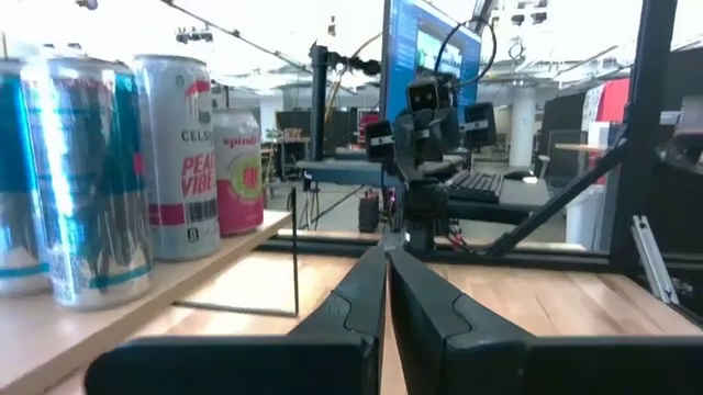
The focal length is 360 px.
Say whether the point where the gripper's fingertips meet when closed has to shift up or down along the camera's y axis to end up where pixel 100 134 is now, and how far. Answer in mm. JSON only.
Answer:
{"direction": "up", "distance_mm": 55}

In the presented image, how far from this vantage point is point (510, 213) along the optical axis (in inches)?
37.50

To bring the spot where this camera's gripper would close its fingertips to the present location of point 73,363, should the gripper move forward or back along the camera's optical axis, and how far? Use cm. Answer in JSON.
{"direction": "forward", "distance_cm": 6.2}

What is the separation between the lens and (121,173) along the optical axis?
0.659ft

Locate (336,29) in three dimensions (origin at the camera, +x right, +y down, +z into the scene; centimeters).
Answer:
(-22.9, -219.2, 451.4)

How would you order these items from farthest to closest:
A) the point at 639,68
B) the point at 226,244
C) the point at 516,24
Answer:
the point at 516,24
the point at 639,68
the point at 226,244

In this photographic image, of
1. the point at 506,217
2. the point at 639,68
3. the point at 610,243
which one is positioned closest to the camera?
the point at 639,68

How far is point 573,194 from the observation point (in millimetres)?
631

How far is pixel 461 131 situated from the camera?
1.642ft

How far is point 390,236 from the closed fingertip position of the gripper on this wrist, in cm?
68.4

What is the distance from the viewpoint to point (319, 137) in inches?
49.03

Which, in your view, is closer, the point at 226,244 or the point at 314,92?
the point at 226,244

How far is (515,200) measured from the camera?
100.6 cm

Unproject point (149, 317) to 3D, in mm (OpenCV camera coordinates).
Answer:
(-127, 72, 219)

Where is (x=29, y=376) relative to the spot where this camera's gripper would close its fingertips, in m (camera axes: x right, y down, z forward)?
(-0.152, 0.058, 0.044)

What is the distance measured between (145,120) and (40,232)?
97 millimetres

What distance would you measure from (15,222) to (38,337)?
0.078 meters

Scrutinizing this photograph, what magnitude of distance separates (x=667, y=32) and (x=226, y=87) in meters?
5.462

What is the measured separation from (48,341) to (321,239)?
0.617 m

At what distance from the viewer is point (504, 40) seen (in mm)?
4460

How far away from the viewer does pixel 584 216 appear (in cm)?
312.4

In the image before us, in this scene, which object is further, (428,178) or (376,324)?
(428,178)

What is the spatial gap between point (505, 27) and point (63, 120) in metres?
5.161

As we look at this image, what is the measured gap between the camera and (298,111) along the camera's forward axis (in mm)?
5234

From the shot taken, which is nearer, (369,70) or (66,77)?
(66,77)

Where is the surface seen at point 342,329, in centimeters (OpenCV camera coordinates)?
(-0.2, 2.2, 5.9)

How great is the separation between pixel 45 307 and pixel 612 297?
26.53 inches
